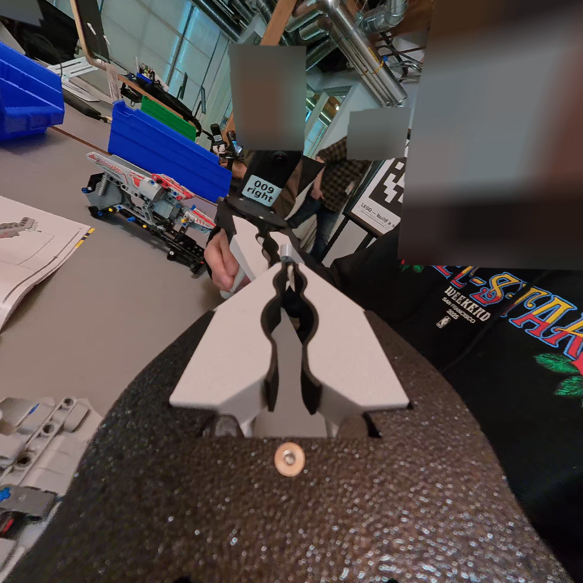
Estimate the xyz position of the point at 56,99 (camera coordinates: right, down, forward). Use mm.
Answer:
(-437, -357, 454)

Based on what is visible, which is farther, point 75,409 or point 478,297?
point 478,297

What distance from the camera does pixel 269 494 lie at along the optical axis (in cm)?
4.5

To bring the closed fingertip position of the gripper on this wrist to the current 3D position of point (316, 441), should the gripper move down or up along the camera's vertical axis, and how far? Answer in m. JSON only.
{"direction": "down", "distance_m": 0.047}

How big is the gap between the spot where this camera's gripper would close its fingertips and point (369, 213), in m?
0.770

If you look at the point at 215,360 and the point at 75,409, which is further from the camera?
the point at 75,409

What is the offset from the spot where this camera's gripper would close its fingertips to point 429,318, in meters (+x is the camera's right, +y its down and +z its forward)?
(0.179, 0.050, 0.165)

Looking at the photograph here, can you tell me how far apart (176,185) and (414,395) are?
0.372m

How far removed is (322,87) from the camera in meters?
4.378

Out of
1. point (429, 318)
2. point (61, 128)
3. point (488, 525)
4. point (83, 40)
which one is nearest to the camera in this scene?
point (488, 525)

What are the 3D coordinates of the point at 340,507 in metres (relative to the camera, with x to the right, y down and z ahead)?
(0.009, 0.039, 0.044)

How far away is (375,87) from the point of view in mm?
3335

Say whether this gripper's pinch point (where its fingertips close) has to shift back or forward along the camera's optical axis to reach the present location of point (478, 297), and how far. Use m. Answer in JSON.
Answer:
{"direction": "forward", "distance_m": 0.130}

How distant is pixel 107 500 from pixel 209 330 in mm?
49

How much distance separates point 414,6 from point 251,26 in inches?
118.51

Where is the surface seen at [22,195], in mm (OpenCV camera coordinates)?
(-317, -113, 288)

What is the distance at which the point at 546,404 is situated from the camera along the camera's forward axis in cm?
19.8

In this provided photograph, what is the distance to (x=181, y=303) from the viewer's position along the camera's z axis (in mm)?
288

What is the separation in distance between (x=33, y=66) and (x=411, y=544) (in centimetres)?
74.4

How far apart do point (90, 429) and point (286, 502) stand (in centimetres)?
16.5

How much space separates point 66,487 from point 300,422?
17.5 cm

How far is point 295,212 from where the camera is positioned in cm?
226.0

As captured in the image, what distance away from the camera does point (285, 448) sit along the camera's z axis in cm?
5.2

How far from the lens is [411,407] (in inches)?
2.52

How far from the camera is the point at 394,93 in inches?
127.39

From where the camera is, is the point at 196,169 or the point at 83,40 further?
the point at 83,40

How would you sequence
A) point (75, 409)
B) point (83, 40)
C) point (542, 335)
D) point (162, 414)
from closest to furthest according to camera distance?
point (162, 414) → point (75, 409) → point (542, 335) → point (83, 40)
